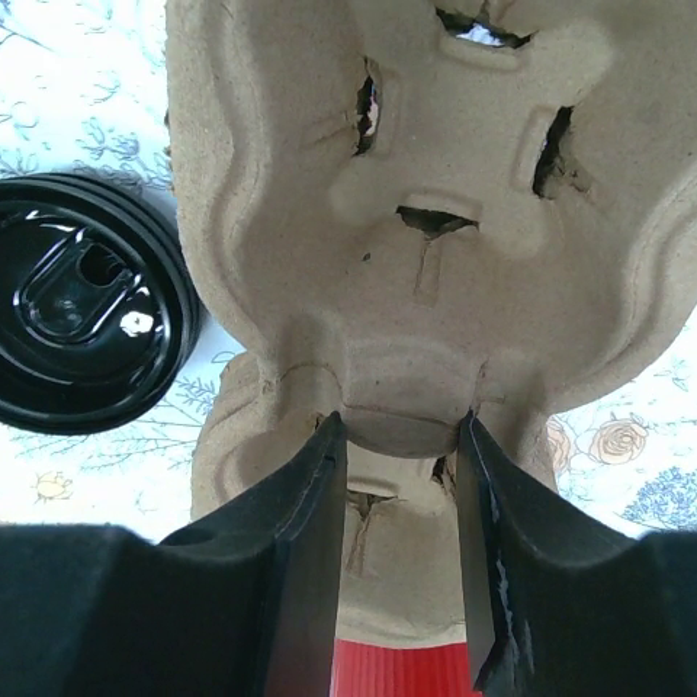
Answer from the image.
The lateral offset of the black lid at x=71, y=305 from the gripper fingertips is five inches to the left.
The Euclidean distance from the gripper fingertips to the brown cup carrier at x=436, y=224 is two inches.
